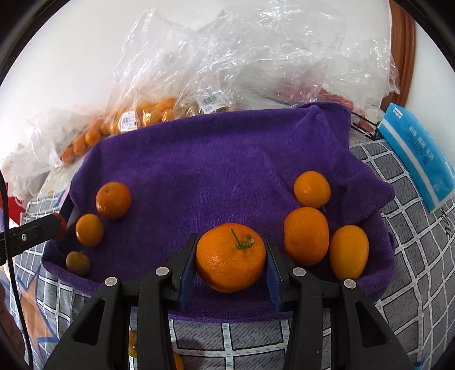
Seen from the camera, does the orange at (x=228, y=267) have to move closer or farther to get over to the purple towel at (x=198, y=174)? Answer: Farther
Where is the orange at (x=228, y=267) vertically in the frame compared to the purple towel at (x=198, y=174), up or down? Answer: Down
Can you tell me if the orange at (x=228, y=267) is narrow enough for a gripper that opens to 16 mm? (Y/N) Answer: N
